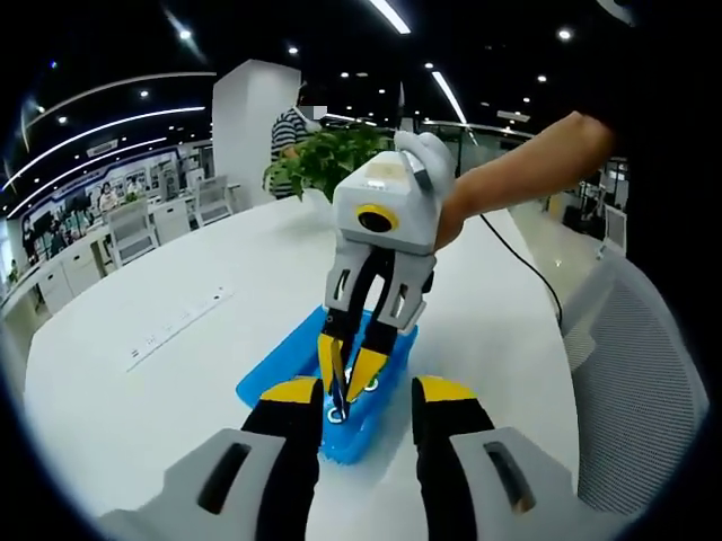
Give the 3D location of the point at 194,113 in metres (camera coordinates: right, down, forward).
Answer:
(-3.637, -3.375, 3.193)

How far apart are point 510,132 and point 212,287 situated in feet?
20.909

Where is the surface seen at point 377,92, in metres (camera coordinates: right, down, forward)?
(0.242, -3.783, 3.990)

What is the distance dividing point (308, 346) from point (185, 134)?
5.855 meters

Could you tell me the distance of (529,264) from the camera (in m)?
0.506

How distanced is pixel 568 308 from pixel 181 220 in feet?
9.027

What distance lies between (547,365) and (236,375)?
1.337 feet

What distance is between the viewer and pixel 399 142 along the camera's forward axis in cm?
15.0

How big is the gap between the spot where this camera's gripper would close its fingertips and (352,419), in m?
0.124

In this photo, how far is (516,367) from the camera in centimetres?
24.4

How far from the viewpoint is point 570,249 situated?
270.9cm

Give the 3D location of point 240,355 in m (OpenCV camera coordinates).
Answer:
(-0.166, 0.111, 0.272)

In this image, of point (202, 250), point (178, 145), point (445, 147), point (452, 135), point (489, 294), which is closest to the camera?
point (445, 147)

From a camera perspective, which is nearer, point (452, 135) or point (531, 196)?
point (531, 196)

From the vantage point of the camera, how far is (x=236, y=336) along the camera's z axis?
0.303 meters

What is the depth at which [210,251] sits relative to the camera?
0.588 metres

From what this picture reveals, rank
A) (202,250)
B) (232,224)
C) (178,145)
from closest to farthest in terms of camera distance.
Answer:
(202,250) < (232,224) < (178,145)

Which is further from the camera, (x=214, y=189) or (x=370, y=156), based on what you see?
(x=214, y=189)

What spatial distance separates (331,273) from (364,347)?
0.068m

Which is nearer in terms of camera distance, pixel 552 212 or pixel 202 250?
pixel 202 250

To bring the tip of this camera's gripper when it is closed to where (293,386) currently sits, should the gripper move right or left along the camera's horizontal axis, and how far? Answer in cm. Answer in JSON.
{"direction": "left", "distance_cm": 3.6}

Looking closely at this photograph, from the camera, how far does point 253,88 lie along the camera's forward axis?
2.164 meters

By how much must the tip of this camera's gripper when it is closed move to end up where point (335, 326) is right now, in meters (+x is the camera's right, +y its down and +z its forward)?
(-0.027, -0.016, 0.065)

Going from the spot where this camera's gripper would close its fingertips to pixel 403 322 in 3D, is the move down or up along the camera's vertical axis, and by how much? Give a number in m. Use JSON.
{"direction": "up", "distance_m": 0.021}

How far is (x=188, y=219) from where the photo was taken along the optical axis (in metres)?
1.977

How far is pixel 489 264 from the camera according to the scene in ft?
1.672

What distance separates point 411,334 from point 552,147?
261 millimetres
